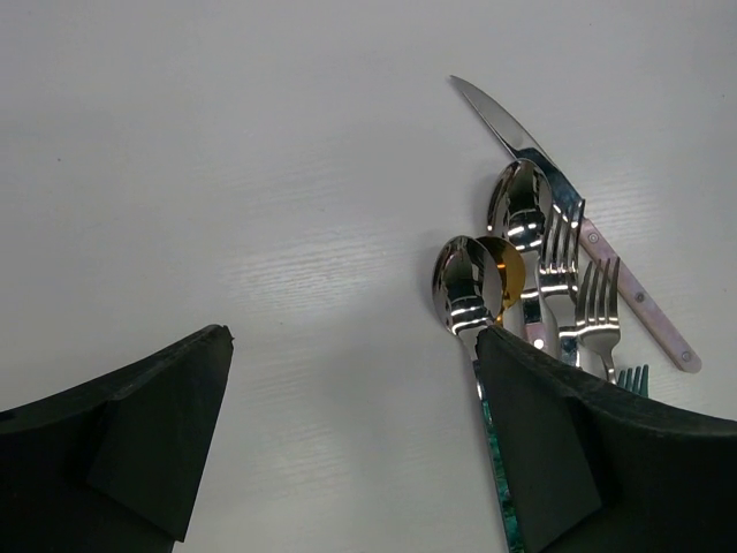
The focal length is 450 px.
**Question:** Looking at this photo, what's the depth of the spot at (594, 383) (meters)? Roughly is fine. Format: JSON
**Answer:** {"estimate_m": 0.09}

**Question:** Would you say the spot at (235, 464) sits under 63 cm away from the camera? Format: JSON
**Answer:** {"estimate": true}

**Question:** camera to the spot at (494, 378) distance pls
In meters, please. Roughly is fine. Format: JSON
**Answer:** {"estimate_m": 0.13}

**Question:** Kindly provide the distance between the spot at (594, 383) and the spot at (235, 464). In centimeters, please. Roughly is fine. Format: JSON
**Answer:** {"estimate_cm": 24}

